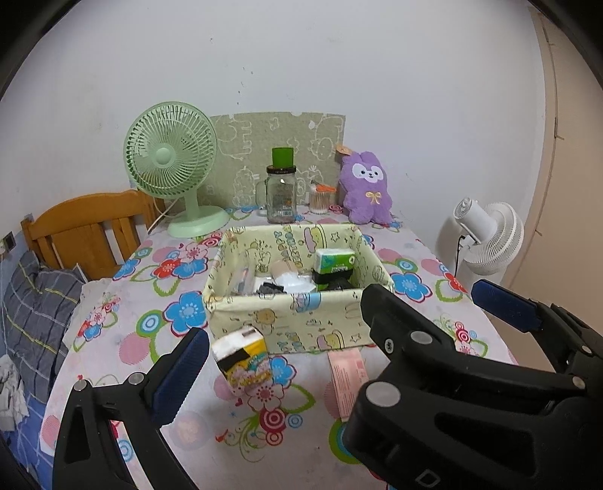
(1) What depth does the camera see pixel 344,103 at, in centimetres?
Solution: Estimated at 54 cm.
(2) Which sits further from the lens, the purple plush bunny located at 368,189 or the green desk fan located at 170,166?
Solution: The purple plush bunny, it's more distant.
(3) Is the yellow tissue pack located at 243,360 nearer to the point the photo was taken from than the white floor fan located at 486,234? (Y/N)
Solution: Y
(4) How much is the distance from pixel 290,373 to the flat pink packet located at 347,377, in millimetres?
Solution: The distance is about 64 mm.
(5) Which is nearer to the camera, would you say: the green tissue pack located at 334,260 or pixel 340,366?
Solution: pixel 340,366
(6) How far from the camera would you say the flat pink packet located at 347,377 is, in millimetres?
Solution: 231 mm.
